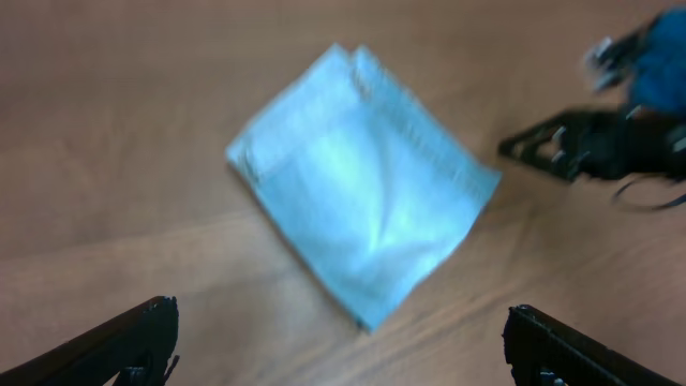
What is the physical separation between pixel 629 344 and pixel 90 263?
67.2cm

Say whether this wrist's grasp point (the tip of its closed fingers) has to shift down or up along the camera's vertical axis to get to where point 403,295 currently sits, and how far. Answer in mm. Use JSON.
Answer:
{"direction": "down", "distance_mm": 81}

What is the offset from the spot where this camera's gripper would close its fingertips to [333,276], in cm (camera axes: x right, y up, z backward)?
(-1.1, -5.8, -29.3)

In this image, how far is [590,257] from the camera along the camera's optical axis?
1.595 ft

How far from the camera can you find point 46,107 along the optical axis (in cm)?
39.2

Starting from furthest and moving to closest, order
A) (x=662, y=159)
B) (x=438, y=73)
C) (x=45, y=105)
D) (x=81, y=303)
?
1. (x=438, y=73)
2. (x=45, y=105)
3. (x=81, y=303)
4. (x=662, y=159)

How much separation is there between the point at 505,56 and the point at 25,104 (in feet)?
2.121

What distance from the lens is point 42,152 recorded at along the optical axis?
1.242ft

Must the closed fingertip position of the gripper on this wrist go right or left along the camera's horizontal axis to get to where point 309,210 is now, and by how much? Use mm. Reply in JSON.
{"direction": "left", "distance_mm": 39}

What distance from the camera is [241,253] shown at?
15.50 inches

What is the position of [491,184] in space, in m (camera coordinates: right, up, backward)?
(0.194, 0.012, -0.458)

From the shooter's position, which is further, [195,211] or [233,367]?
[195,211]

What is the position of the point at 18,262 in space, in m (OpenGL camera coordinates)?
(-0.329, -0.069, -0.349)

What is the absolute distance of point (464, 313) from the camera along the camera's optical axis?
1.407ft

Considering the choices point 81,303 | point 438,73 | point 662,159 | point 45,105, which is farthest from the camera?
point 438,73

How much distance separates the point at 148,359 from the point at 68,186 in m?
0.390

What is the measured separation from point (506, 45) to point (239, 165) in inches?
18.17

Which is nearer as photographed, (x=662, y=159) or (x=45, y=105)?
(x=662, y=159)

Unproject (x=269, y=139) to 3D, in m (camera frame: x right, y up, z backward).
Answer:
(-0.086, 0.062, -0.399)

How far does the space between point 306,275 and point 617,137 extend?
33.6 centimetres

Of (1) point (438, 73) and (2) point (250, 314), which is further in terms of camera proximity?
(1) point (438, 73)

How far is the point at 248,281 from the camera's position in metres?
0.388

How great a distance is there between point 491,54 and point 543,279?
346mm

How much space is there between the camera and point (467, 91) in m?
0.516

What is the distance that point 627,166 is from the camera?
12.24 inches

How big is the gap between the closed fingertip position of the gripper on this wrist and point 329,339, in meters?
0.322

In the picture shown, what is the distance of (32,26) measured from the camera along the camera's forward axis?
16.22 inches
